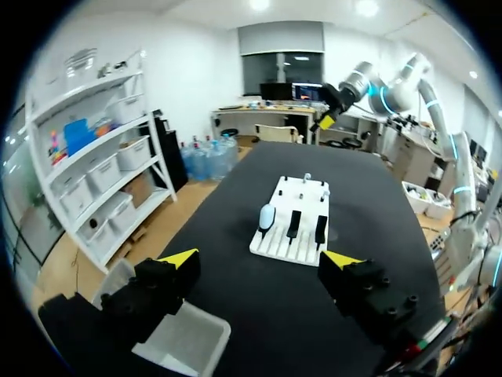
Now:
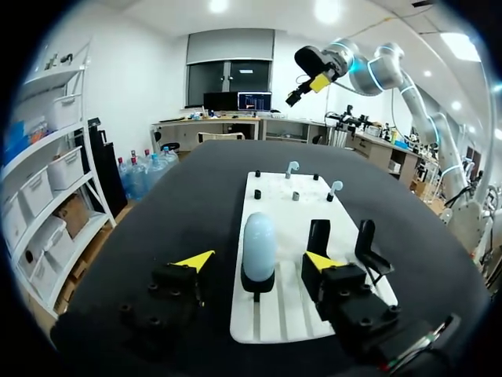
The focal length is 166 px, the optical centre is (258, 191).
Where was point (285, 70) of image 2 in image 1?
[336, 62]
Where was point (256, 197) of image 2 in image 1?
[279, 195]
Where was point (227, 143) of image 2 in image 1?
[275, 146]
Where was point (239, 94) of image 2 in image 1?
[294, 85]
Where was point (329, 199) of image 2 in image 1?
[321, 201]
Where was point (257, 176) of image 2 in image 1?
[285, 180]
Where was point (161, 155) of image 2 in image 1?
[221, 141]
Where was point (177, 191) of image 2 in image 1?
[237, 185]
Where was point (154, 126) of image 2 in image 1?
[214, 113]
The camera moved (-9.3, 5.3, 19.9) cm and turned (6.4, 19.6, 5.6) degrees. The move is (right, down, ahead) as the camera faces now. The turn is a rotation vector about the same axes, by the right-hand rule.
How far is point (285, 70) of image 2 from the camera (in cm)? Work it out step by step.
Same point in image 1: (336, 62)
Lens distortion: too large to triangulate
Depth ≈ 215.5 cm
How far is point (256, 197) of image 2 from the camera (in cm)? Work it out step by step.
Same point in image 1: (279, 195)
Lens distortion: small
Corrected for the turn = (279, 195) rotated by (-6.4, -19.6, -5.6) degrees = (223, 215)
Shift in x = 223 - 256 = -33 px
Pixels from centre = 223 - 258 = -35 px
Depth = (focal length × move right - pixels from centre × move ahead) / shift = (166 × (-9.3) - (-35) × 19.9) / (-33) = (-1543.8 - (-696.5)) / (-33) = -847.3 / (-33) = 25.7 cm
